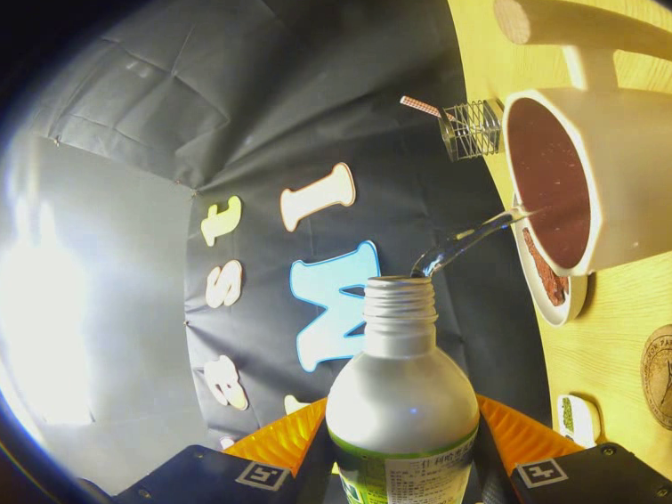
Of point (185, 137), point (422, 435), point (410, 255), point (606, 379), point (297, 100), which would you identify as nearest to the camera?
point (422, 435)

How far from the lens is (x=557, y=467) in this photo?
41 millimetres

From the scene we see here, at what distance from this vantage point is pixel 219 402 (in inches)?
36.03

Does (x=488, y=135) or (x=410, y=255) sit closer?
(x=488, y=135)

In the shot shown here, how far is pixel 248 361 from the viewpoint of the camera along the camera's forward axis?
0.85 m

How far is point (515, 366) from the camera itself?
0.46 meters

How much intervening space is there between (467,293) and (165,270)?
1.30 metres

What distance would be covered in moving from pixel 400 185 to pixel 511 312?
0.46 metres

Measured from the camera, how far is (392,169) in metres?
0.77

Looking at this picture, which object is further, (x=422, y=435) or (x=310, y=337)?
(x=310, y=337)

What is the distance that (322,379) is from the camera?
0.68 metres

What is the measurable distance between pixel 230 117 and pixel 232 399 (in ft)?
3.67

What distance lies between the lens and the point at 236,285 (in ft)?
3.21

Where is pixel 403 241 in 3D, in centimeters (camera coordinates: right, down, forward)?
(15.8, -2.9, 67.8)

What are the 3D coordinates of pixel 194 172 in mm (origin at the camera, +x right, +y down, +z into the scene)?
(-672, -427, 1195)

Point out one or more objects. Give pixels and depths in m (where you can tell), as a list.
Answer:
- bottle (401, 421): 0.079 m
- white cup (645, 185)

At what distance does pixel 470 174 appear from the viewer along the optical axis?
0.64m

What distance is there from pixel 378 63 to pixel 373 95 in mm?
133
